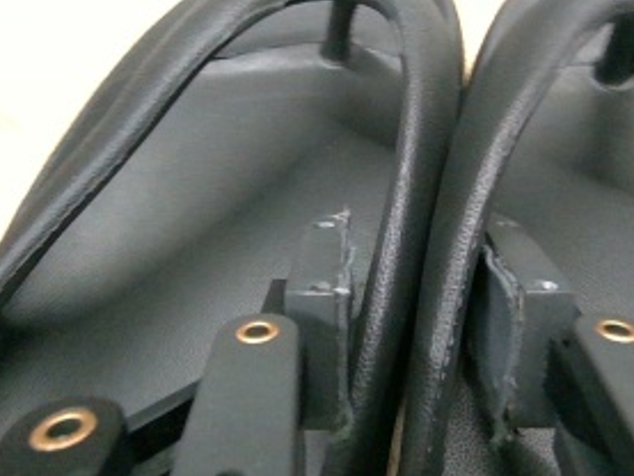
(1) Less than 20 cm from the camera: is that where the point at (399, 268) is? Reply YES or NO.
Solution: YES
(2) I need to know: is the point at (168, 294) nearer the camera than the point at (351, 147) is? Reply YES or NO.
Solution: YES
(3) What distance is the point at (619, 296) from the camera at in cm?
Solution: 10.3
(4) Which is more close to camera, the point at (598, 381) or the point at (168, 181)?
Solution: point at (598, 381)
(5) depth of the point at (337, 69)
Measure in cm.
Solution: 18.4
